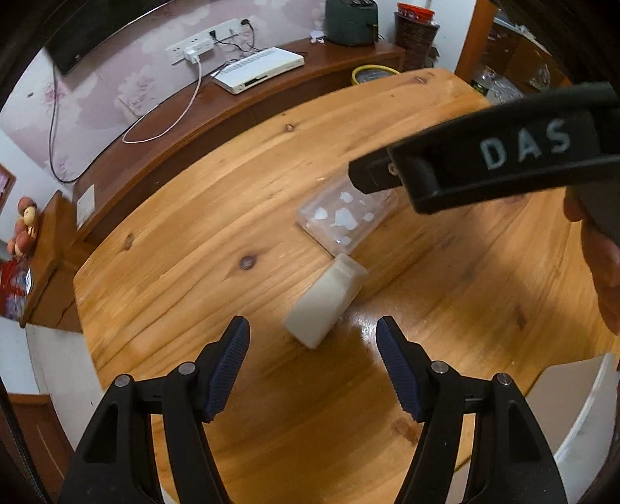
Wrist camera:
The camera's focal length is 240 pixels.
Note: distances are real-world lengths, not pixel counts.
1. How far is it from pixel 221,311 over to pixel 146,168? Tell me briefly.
About 0.749 m.
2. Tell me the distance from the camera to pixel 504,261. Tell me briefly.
Maybe 0.164 m.
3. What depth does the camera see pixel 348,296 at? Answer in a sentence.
The camera is 0.125 m from pixel 348,296.
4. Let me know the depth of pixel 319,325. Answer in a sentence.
I'd say 0.124 m.
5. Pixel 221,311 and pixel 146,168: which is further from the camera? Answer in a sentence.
I'd go with pixel 146,168.
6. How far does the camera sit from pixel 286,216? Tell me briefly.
About 0.186 m from the camera.
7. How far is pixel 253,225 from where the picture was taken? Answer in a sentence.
It's roughly 0.185 m from the lens.
